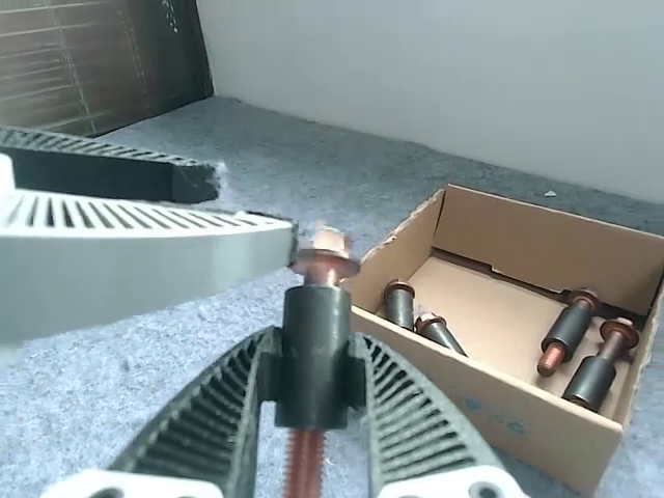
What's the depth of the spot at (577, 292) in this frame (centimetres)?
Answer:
It's 29.7 cm away.
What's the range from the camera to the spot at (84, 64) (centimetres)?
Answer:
60.9 cm from the camera.
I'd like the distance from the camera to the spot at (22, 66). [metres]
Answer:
Roughly 0.559 m from the viewpoint.
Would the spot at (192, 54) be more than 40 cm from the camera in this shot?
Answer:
yep
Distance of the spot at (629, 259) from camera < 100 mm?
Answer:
nope
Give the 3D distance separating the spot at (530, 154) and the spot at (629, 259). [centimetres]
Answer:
The distance is about 20.3 cm.
